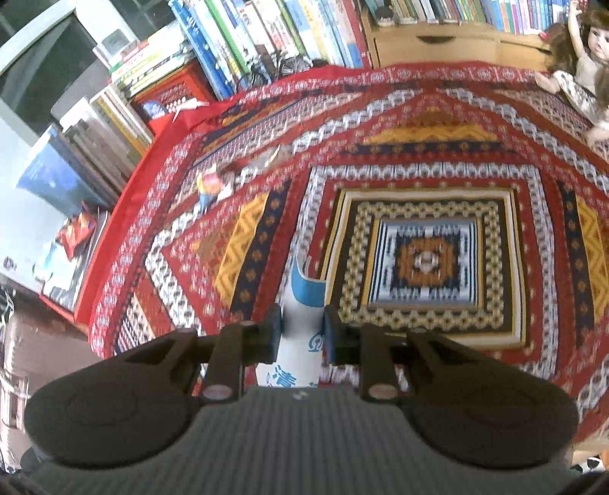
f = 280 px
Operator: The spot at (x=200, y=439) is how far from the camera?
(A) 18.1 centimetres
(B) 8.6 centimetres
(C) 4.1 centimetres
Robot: C
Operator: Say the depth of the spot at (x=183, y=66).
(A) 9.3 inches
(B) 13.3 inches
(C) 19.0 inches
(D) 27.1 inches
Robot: C
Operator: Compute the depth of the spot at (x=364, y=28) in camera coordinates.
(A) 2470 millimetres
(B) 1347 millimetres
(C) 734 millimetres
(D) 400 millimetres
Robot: D
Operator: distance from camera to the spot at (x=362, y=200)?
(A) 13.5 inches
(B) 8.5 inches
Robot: A
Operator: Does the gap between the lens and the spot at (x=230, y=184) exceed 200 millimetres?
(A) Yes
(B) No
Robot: A
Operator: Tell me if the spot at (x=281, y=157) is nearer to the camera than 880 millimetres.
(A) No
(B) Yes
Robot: B
